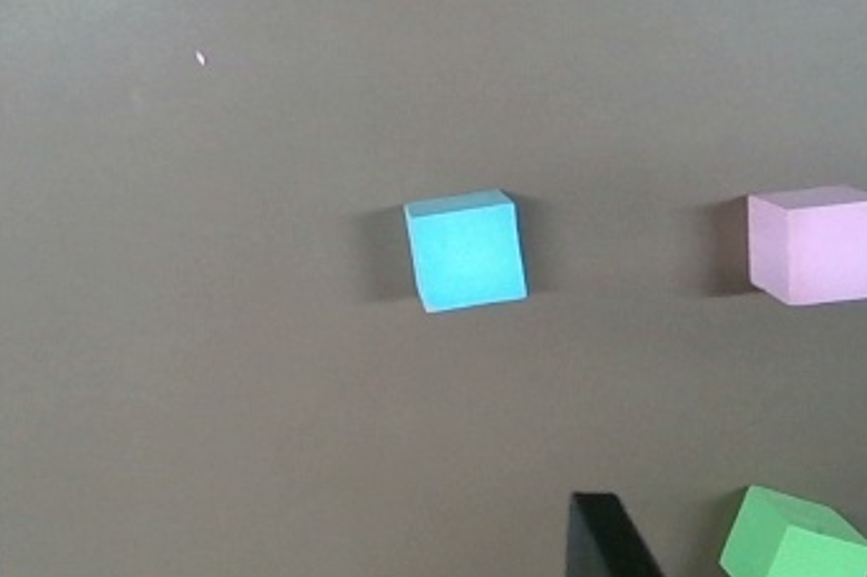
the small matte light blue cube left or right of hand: right
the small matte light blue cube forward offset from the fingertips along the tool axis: 41.6 cm
